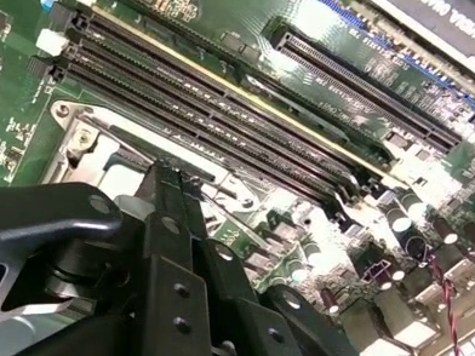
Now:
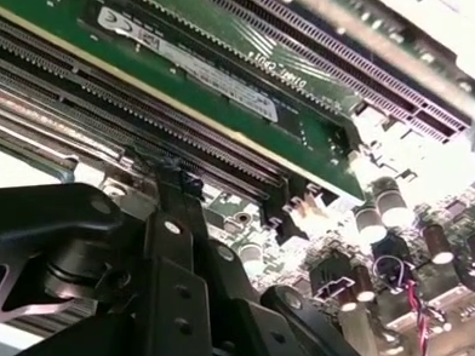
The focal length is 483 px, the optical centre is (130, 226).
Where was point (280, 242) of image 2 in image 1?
[343, 231]
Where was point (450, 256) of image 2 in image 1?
[455, 237]
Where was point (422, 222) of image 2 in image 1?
[431, 216]
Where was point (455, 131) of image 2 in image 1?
[452, 145]
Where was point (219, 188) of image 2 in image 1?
[295, 196]
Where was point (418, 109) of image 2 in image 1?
[429, 132]
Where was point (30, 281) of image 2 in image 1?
on the gripper
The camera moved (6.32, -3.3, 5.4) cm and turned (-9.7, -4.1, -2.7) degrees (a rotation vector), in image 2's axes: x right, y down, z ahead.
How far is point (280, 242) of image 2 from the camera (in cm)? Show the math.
Same point in image 1: (343, 231)
Lens distortion: small
Corrected for the turn = (343, 231) rotated by (9.7, 4.1, 2.7) degrees = (390, 159)
Disparity in x = 390 - 280 = 110 px
Pixels from centre = 390 - 130 = 260 px
Depth = (focal length · move right - pixels from centre · move ahead) / disparity = (483 · 6.32 - 260 · 5.4) / 110 = (3052.56 - 1404) / 110 = 1648.56 / 110 = 15.0 cm
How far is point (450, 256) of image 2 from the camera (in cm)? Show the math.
Same point in image 1: (455, 237)
Lens distortion: too large to triangulate
Estimated depth ≈ 15.1 cm
